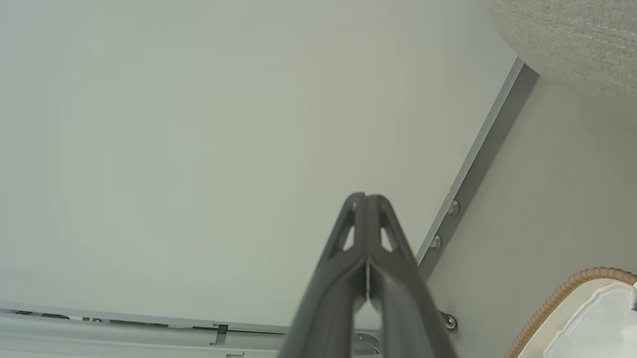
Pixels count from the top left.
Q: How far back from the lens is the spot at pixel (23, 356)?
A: 71.1 centimetres
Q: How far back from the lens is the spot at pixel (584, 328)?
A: 37.7 centimetres
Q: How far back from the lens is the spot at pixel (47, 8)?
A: 54.2 centimetres
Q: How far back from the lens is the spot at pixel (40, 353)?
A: 72.1 centimetres
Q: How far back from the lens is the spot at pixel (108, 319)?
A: 86.1 centimetres
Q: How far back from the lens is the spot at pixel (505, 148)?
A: 70.8 centimetres
